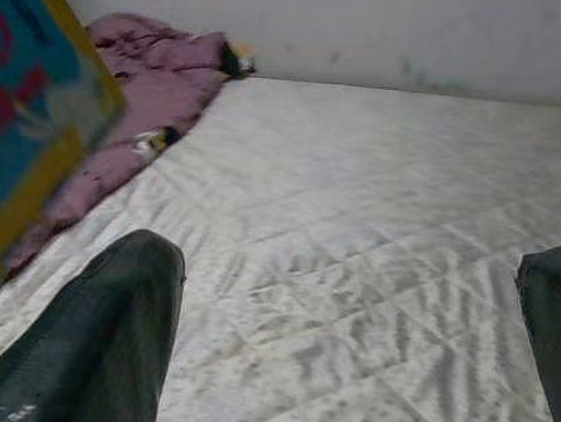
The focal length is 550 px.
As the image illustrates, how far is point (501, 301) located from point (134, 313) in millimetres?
664

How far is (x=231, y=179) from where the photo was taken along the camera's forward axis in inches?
37.35

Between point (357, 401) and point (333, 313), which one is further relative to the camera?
point (333, 313)

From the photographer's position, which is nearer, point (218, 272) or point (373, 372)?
point (373, 372)

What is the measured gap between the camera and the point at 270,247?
2.511 ft

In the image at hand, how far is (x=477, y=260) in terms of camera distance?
2.432 feet

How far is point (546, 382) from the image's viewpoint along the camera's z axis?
91 millimetres

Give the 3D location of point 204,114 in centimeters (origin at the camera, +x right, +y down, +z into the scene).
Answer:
(-16.5, -21.0, 122.1)

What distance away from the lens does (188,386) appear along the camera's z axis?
21.56 inches

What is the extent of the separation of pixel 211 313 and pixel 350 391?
0.640ft

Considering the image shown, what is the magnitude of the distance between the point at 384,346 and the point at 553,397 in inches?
20.69

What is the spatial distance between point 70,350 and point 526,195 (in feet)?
3.135

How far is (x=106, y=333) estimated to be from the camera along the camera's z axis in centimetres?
6.8

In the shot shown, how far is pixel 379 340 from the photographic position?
60.2 cm

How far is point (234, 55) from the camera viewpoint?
1.422m

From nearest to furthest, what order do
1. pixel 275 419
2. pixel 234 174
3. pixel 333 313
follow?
pixel 275 419, pixel 333 313, pixel 234 174

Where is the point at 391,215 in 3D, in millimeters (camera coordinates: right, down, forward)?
(173, 7, 846)

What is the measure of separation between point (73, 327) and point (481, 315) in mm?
643

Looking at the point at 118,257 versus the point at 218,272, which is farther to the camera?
the point at 218,272

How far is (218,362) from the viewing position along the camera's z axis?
57.5 cm

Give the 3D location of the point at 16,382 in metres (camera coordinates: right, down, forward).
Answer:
(-0.029, 0.019, 0.060)

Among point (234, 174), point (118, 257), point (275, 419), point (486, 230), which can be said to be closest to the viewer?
point (118, 257)
